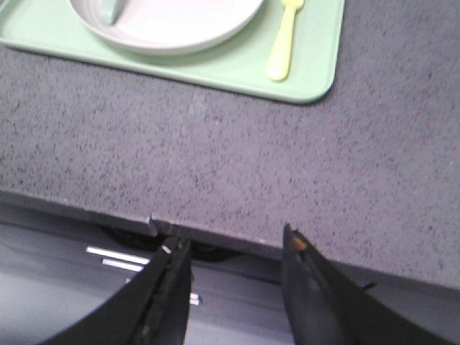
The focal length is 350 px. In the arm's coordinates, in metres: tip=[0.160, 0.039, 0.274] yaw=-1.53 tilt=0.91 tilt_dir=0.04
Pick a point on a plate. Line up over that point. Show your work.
Plate: pixel (151, 26)
Where the gripper would land: (238, 328)
Offset right in the image ≈ -0.089 m
Offset up in the image ≈ 0.310 m
Image right, in the arm's axes = (cos(yaw), sin(yaw)) = (cos(-1.53), sin(-1.53)) = (0.041, -0.999)
Image up, in the arm's axes = (-sin(yaw), cos(yaw)) = (0.999, 0.041)
Move = offset right * image right + offset up * image up = -0.089 * (0.041, -0.999) + 0.310 * (0.999, 0.041) = (0.306, 0.102) m
New position = tip + move = (0.160, 0.039) + (0.306, 0.102) = (0.466, 0.141) m
Distance to move = sqrt(0.306^2 + 0.102^2) = 0.323 m
Lined up before moving (within 0.02 m)? 0.323 >= 0.02, so no
